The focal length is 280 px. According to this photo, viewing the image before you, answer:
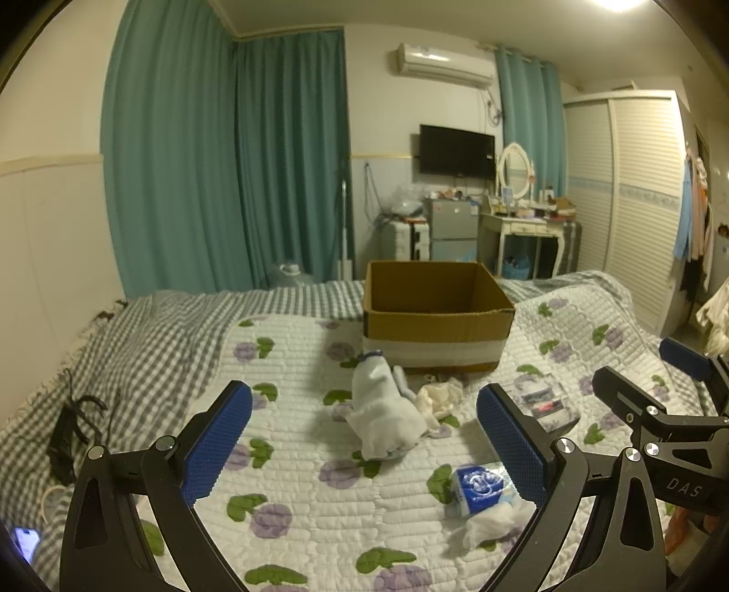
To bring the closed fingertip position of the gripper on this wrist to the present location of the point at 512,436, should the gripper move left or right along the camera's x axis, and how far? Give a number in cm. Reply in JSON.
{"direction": "right", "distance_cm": 4.9}

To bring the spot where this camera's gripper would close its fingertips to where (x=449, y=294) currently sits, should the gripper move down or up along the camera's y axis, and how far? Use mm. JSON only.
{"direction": "up", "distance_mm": 59}

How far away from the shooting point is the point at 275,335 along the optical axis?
0.476 m

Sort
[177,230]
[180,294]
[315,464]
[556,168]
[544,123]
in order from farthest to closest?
[556,168] > [544,123] > [177,230] > [180,294] > [315,464]

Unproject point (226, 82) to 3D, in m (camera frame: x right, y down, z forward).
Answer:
(-1.030, -1.711, 1.438)

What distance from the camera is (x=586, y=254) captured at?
2133 mm

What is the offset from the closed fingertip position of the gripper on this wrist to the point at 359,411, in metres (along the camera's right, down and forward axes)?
(-0.002, 0.078, 0.158)

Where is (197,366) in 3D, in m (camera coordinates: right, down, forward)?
(-0.272, 0.099, 0.401)

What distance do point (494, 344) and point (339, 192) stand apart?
2.123 meters

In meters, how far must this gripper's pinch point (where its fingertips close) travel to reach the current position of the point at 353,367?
0.313

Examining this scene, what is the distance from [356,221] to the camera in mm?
2261

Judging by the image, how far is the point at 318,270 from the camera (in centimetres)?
241.9

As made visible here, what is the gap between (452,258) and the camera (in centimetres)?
205.2

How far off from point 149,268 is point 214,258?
67.3cm

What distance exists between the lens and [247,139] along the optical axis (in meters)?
1.848

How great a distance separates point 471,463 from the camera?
0.862 feet

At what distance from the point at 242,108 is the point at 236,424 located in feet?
8.191

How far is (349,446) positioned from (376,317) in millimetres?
166

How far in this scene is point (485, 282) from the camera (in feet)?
1.566

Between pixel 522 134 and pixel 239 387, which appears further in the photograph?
pixel 522 134

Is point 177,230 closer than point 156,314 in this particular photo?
No

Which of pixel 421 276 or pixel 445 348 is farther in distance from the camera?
pixel 421 276

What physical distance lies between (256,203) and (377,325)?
211.0 centimetres

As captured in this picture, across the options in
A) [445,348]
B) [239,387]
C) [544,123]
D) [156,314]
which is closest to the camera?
[239,387]

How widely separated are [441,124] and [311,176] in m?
1.205

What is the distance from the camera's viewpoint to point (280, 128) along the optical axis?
189.9cm

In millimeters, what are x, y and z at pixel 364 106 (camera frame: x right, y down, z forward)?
(22, -1638, 1885)
